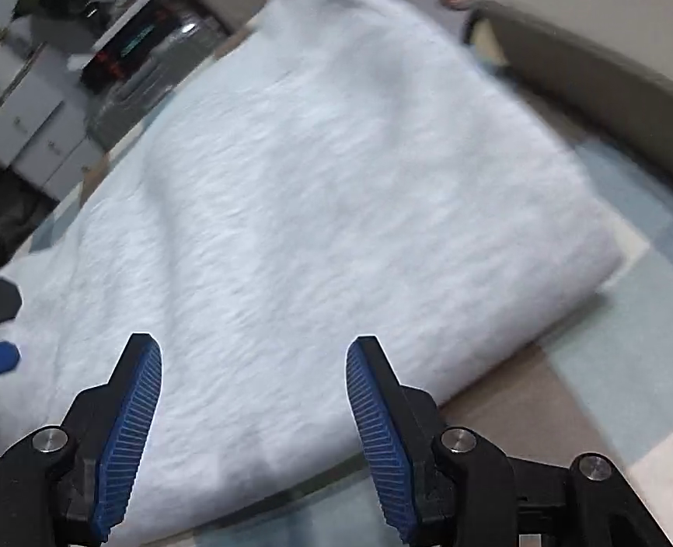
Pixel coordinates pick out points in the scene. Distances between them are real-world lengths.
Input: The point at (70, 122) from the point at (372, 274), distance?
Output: 1.510 m
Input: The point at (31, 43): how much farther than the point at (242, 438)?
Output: 1.137 m
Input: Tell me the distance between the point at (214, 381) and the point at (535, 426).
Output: 0.125 m
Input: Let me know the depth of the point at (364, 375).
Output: 0.108 m
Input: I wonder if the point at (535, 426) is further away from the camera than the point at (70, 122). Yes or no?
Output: no
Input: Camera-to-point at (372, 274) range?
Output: 0.176 m
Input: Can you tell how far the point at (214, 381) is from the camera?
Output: 0.189 m
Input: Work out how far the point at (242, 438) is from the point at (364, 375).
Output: 0.085 m
